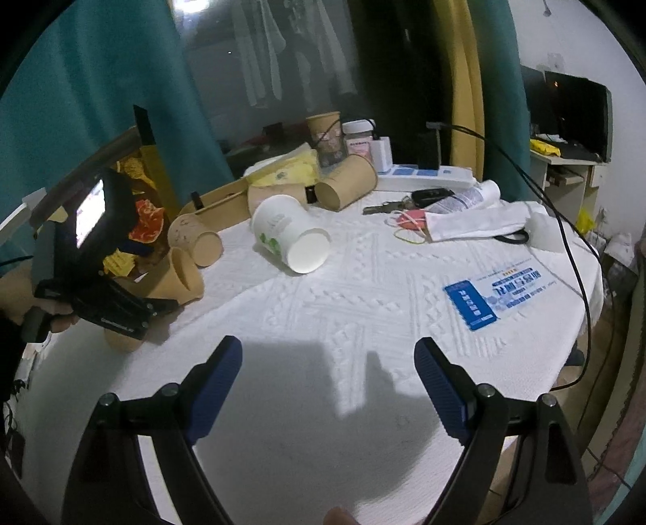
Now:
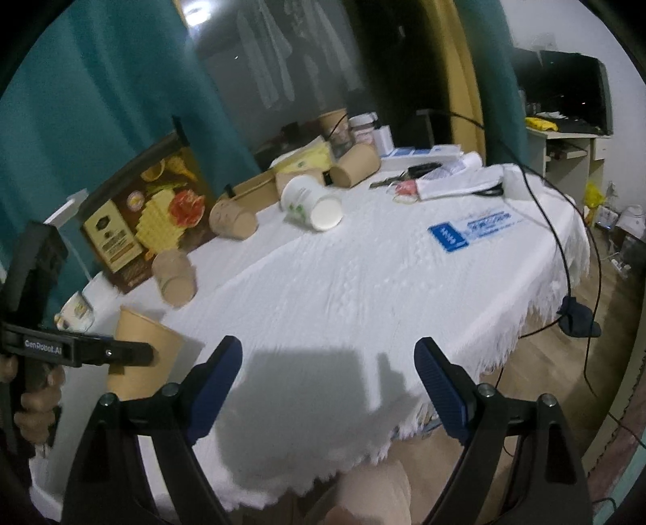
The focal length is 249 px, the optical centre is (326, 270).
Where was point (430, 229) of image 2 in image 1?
[447, 289]
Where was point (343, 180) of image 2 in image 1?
[330, 200]
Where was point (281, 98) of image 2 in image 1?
[267, 95]
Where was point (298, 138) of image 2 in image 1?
[282, 141]
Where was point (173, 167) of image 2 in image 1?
[129, 171]
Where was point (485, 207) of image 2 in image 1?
[510, 259]
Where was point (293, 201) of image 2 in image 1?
[266, 231]
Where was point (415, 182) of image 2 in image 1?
[423, 215]
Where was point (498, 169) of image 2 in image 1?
[522, 207]
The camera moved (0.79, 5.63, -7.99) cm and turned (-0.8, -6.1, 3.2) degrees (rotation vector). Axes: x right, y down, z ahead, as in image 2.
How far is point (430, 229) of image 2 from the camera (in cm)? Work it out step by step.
Same point in image 1: (447, 289)
Lens distortion: too large to triangulate
Estimated depth ≈ 27.3 cm
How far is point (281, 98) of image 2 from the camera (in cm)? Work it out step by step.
Same point in image 1: (267, 95)
Lens distortion: too large to triangulate
Estimated depth ≈ 89.9 cm
